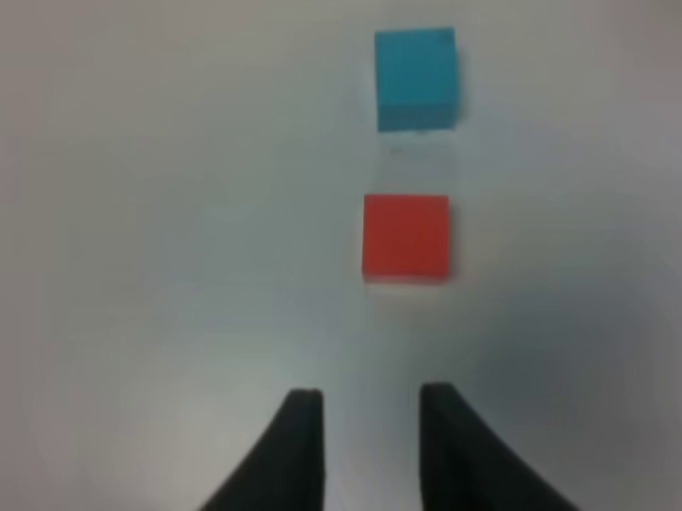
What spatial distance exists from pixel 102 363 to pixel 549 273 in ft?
0.789

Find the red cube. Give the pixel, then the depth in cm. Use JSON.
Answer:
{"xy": [406, 235], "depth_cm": 30.6}

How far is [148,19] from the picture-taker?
38.0cm

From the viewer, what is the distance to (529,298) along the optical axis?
0.339m

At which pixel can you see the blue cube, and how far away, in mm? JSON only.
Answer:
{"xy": [415, 77], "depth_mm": 320}

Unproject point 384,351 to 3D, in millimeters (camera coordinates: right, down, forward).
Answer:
(24, 49, 337)

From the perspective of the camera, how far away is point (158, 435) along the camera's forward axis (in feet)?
1.095

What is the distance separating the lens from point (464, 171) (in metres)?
0.354

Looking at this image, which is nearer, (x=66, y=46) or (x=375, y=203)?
(x=375, y=203)

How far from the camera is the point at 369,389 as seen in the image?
0.334 meters

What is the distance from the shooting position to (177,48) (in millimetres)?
376

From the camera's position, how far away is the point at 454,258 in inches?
13.58

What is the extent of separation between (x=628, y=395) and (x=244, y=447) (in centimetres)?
28.6

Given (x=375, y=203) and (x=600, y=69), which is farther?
(x=600, y=69)

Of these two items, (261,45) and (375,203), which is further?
(261,45)

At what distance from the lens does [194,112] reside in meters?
0.367

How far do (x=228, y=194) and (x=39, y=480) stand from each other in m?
0.178

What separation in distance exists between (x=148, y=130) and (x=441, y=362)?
20.8 cm

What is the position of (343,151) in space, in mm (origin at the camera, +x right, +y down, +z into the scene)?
(3, -60, 358)
